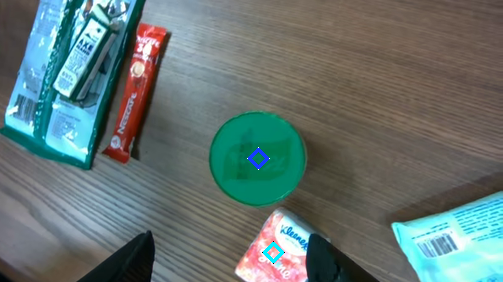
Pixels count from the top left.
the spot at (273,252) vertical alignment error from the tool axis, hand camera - 11cm down
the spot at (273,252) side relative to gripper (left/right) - right
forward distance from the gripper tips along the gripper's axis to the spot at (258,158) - 9cm
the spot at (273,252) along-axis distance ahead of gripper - 11cm
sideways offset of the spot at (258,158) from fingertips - 2cm right
